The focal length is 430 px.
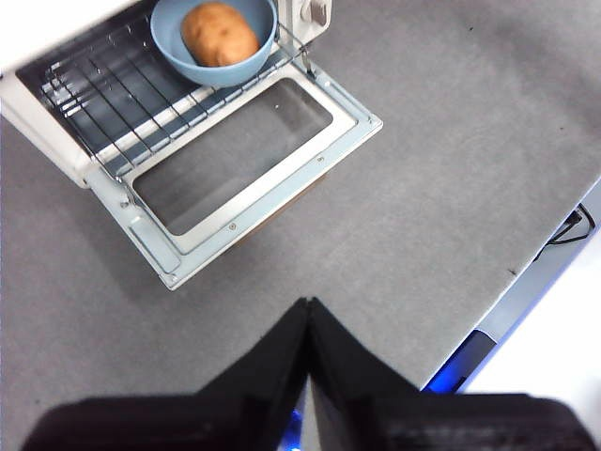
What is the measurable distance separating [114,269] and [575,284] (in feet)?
1.651

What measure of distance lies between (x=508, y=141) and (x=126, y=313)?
19.22 inches

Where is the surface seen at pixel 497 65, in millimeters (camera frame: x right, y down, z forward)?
(254, -216, 575)

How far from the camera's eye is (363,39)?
1.929ft

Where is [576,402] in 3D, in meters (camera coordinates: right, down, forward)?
(0.265, 0.174, 0.422)

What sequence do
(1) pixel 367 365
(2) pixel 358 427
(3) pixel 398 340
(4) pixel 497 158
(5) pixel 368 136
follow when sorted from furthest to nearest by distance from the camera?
(4) pixel 497 158, (5) pixel 368 136, (3) pixel 398 340, (1) pixel 367 365, (2) pixel 358 427

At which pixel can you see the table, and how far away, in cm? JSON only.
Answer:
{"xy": [422, 188], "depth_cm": 50.7}

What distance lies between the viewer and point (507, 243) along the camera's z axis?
483 millimetres

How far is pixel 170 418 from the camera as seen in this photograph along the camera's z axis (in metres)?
0.054

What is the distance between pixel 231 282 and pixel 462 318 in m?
0.249

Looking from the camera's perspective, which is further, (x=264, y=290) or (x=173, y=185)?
(x=173, y=185)

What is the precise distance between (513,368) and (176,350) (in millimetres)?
343

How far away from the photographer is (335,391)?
81 millimetres

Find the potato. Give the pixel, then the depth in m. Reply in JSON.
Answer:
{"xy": [219, 34], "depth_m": 0.420}

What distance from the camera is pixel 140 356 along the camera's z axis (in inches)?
17.01

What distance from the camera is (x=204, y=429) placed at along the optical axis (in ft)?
0.172

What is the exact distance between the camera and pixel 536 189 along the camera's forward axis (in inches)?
20.05

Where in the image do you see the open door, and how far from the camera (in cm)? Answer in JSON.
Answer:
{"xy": [235, 178], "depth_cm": 50.8}

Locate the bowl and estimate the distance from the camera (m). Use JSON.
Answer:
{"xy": [164, 41], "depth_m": 0.445}

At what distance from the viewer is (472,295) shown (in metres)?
0.461

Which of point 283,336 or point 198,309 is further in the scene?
point 198,309
